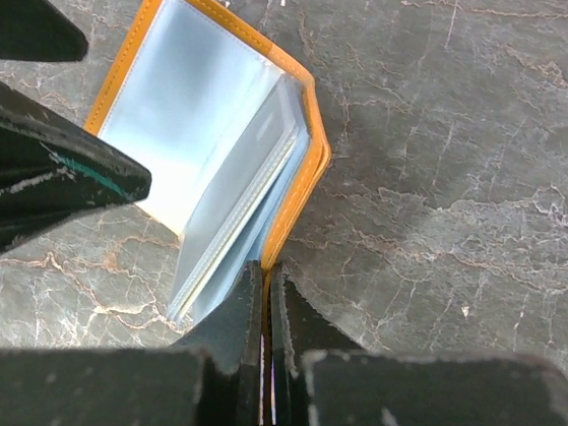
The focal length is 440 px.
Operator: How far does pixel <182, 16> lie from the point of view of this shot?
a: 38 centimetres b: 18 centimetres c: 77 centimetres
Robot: b
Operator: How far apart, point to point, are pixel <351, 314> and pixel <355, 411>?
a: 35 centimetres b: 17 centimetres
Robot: b
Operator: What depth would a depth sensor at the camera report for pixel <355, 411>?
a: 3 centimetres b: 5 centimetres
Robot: a
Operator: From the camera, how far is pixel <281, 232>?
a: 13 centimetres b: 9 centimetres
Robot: a
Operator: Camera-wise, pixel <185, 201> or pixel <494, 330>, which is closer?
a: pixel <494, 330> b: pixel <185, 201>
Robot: a
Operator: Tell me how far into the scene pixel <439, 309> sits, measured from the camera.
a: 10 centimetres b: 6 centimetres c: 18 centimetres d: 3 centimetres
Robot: c
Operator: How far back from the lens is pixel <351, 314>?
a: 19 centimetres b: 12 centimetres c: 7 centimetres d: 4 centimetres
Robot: a
